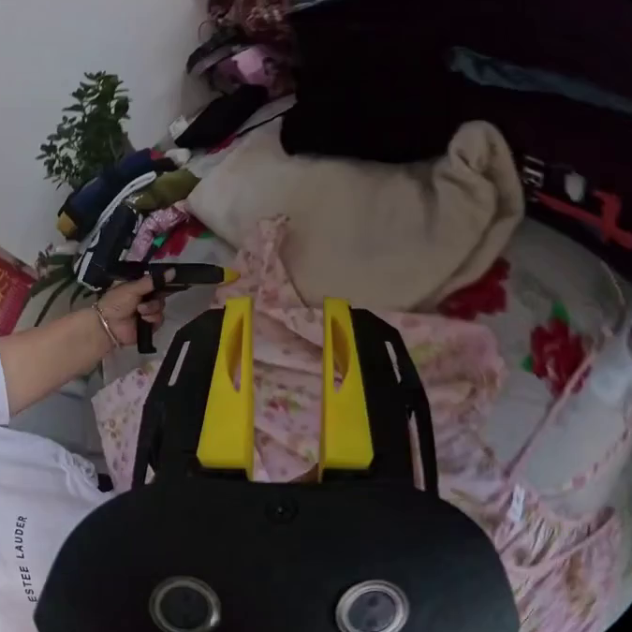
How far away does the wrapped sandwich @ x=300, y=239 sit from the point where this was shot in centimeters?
not in the image
